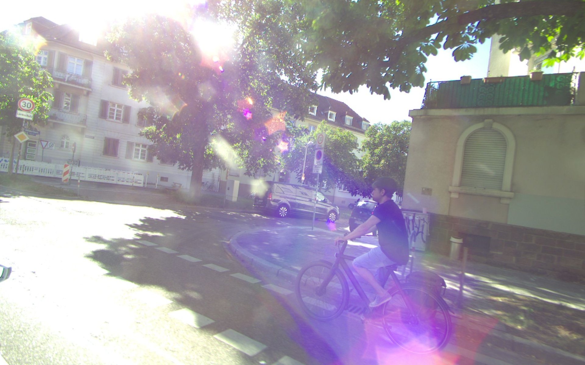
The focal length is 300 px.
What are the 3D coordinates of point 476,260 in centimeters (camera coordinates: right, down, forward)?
(498, 185, 820)

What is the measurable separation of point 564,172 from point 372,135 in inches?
890

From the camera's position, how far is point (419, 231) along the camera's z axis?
3.16 metres

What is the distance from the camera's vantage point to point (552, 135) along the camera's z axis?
25.0 ft

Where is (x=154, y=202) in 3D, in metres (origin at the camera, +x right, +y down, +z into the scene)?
(-7.19, 0.58, 15.50)

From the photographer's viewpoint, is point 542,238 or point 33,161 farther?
point 33,161

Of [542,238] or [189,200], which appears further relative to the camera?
[189,200]

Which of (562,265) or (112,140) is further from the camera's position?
(112,140)

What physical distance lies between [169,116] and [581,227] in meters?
15.6

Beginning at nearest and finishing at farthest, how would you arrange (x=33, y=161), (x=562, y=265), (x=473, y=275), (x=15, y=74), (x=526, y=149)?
(x=473, y=275), (x=562, y=265), (x=526, y=149), (x=15, y=74), (x=33, y=161)

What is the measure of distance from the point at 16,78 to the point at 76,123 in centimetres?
1504

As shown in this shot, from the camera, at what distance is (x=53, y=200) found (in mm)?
11411

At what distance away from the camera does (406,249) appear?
3167mm

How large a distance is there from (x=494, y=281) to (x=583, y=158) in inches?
155

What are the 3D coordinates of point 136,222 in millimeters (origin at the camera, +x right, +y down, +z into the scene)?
(-4762, 918, 9080)

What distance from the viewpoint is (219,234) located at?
346 inches

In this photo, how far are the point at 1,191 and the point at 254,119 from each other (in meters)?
11.8

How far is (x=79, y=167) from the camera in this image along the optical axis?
81.3ft

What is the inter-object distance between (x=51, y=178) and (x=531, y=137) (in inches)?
1112

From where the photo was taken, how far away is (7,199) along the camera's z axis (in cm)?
992

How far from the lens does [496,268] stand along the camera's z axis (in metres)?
7.76

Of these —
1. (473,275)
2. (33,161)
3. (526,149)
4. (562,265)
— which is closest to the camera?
(473,275)

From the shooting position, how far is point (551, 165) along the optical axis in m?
7.59
